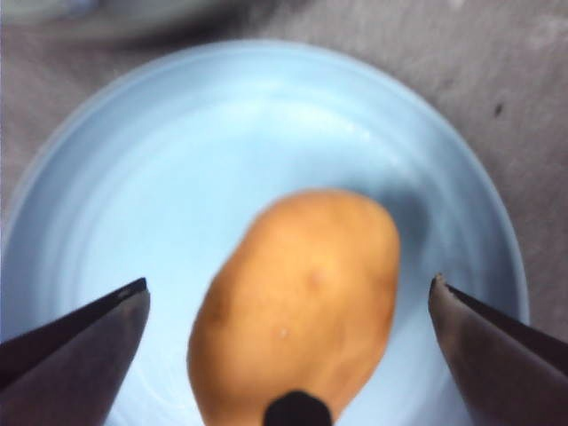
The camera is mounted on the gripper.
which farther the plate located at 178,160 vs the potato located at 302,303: plate
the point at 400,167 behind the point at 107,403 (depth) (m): 0.060
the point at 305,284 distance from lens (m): 0.112
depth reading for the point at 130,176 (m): 0.178
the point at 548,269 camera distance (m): 0.162
